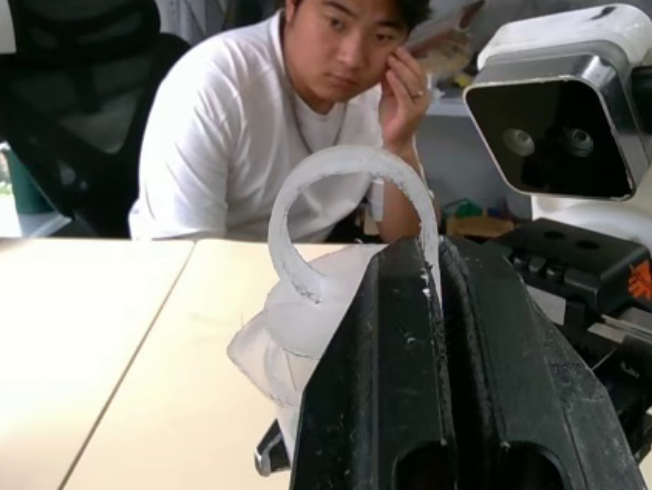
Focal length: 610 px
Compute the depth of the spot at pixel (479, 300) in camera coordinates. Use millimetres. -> 75 millimetres
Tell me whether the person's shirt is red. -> No, it's white.
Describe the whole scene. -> A black gripper holds a translucent whitish piece with a curved, ring-like band above a light-coloured table. Behind the table, a person in a white T-shirt leans forward with a hand raised to the face. A white and silver device with a dark front panel is on the right, and a black chair is in the background on the left.
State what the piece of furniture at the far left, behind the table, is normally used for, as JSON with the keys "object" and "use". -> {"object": "black office chair", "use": "sitting on, usually at a desk"}
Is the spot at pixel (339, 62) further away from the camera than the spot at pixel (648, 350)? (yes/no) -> yes
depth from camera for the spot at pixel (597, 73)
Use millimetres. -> 131 millimetres
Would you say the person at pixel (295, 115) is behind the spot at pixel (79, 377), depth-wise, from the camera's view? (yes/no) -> yes
